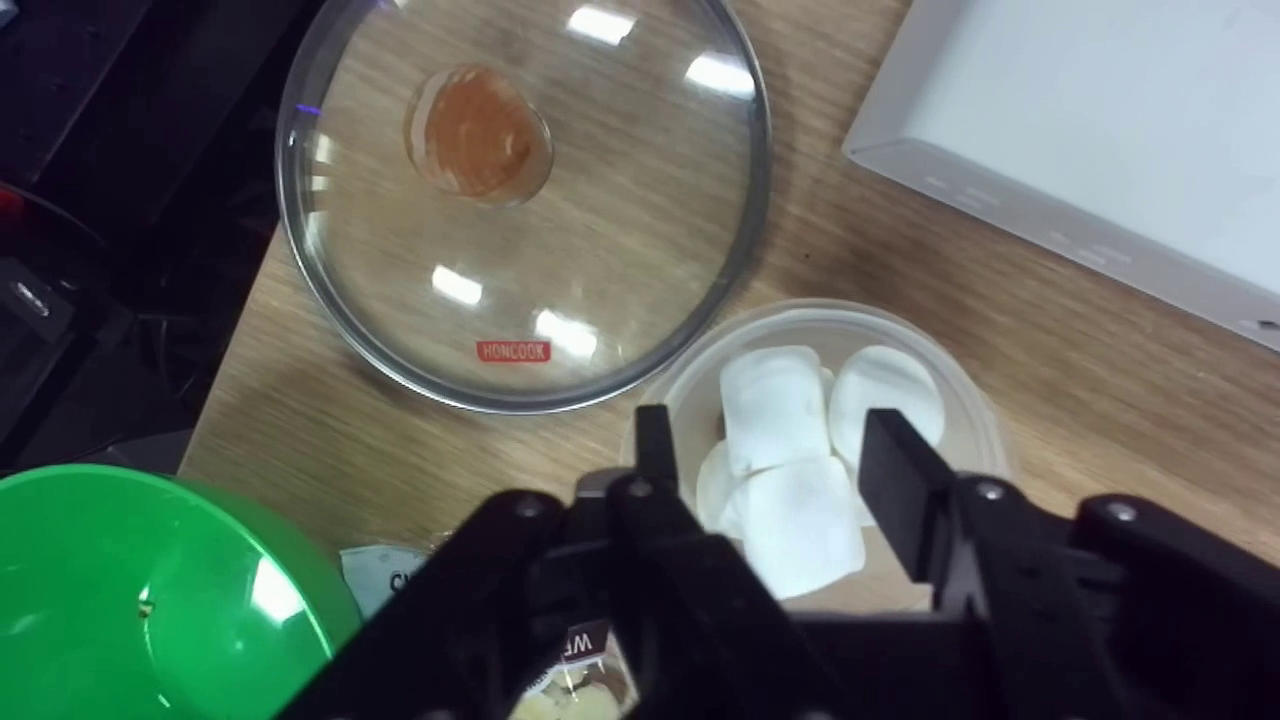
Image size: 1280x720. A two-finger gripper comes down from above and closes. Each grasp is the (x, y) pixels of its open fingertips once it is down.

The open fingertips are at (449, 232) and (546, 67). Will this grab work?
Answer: Yes

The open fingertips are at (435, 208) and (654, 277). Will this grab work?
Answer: No

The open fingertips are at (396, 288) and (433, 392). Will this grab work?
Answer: No

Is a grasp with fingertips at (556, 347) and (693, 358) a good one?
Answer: No

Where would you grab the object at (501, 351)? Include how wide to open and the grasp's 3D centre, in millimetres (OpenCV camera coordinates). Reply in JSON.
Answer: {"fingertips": [[523, 308], [525, 390]], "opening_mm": 29, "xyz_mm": [-40, -5, 255]}

